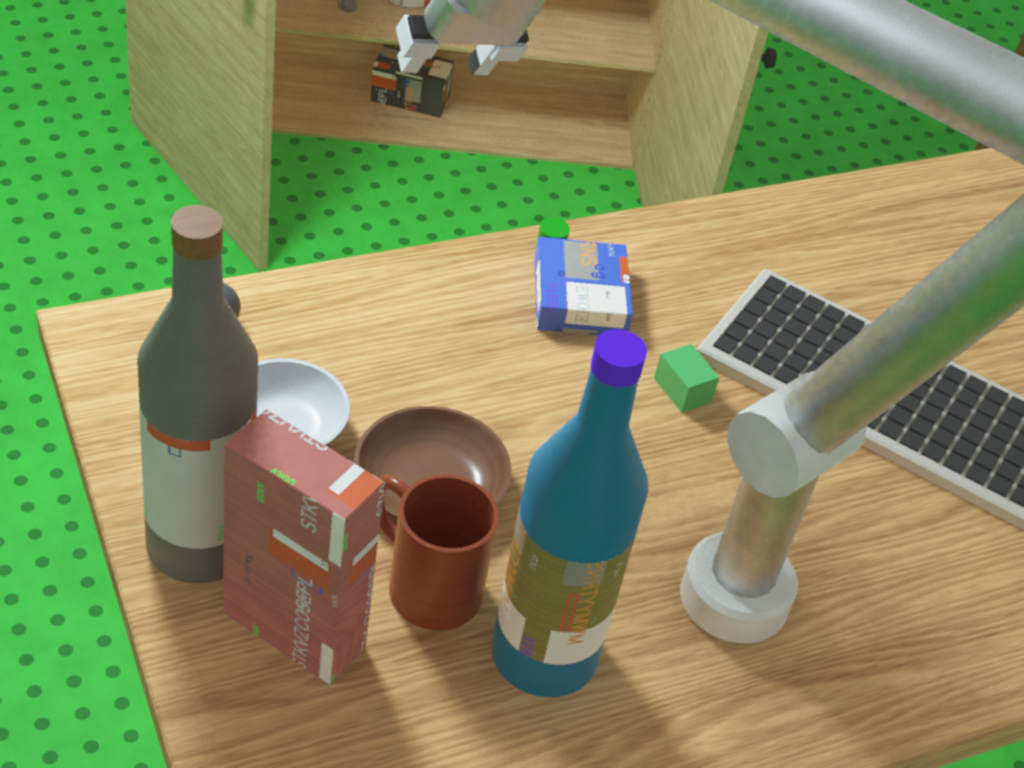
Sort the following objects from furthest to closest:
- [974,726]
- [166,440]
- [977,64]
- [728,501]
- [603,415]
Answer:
1. [728,501]
2. [974,726]
3. [166,440]
4. [603,415]
5. [977,64]

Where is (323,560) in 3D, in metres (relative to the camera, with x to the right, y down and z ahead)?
(-0.117, 0.110, 1.024)

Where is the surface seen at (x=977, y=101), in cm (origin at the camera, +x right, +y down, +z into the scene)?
(23.5, -14.2, 83.0)

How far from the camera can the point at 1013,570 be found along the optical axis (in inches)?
49.64

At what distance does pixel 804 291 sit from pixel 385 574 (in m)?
0.48

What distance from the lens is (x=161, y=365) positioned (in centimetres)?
101.7

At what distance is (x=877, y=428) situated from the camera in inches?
52.29

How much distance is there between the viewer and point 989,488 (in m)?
1.30

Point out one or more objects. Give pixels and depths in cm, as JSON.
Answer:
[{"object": "box", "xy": [299, 544], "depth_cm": 103.0}, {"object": "bottle", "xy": [574, 532], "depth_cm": 99.9}]

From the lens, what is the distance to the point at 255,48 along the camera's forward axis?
85.59 inches

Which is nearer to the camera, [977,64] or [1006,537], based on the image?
[977,64]

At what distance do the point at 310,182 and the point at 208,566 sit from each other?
1.52m

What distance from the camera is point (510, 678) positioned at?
1126mm

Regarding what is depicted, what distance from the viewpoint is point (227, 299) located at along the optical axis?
130.3cm

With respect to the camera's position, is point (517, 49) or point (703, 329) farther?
point (703, 329)

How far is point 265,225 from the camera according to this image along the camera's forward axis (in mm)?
2375

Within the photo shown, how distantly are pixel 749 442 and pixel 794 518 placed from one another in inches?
3.06

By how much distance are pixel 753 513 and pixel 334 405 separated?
0.35 m
